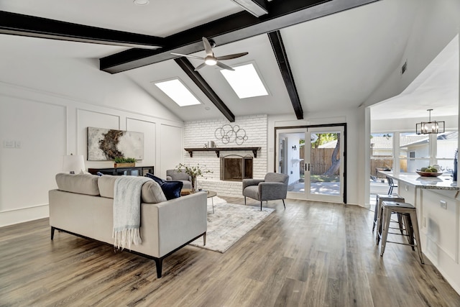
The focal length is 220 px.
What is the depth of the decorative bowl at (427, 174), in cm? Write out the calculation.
Opposite edges: (416, 172), (442, 174)
Real size ≈ 36.5 cm
Apparent size = sqrt((442 - 416)^2 + (174 - 172)^2) = 26 px
Depth = focal length * real size / apparent size = 220 * 36.5 / 26 = 308.8 cm
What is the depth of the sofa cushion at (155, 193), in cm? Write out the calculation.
Opposite edges: (141, 198), (166, 198)
Real size ≈ 25.7 cm
Apparent size = 166 - 141 = 25 px
Depth = focal length * real size / apparent size = 220 * 25.7 / 25 = 226.2 cm
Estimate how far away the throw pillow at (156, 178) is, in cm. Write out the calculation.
Opposite edges: (146, 173), (163, 183)
Real size ≈ 25.4 cm
Apparent size = sqrt((163 - 146)^2 + (183 - 173)^2) = 20 px
Depth = focal length * real size / apparent size = 220 * 25.4 / 20 = 279.4 cm
